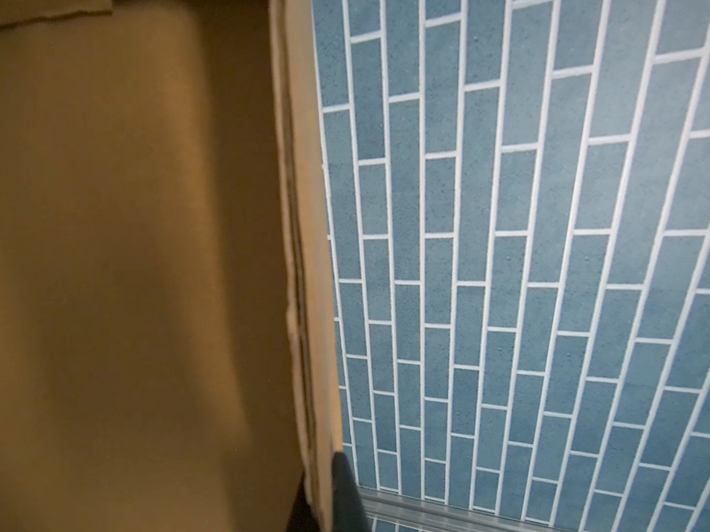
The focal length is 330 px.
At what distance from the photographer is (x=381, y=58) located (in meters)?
0.394

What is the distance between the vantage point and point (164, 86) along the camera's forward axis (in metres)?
0.099

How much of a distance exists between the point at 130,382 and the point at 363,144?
374 millimetres

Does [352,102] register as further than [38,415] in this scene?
Yes

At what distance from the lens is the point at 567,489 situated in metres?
0.546

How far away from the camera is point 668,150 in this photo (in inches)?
14.65

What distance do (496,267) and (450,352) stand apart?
13.7 cm

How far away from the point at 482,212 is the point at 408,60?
186 mm

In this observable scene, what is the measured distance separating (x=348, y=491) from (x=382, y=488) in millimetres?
666

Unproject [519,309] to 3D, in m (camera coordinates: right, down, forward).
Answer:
(0.212, 0.055, 0.459)

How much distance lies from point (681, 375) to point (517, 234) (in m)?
0.262

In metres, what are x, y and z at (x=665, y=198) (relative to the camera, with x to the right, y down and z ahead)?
(0.322, -0.066, 0.387)

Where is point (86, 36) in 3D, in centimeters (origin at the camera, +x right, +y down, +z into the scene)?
(-8.3, -6.6, 9.8)

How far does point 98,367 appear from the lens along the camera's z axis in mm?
116

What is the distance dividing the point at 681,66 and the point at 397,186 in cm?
27.5

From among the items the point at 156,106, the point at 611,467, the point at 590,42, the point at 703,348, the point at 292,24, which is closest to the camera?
the point at 292,24

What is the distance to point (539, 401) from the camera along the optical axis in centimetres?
50.0

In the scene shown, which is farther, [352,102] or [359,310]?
[359,310]

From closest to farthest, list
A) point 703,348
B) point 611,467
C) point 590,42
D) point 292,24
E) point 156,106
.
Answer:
point 292,24
point 156,106
point 590,42
point 703,348
point 611,467

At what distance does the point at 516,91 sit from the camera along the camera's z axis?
1.245ft

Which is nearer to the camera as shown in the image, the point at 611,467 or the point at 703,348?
the point at 703,348

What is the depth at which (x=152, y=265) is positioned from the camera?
0.109m

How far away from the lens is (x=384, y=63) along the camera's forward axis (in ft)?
1.297
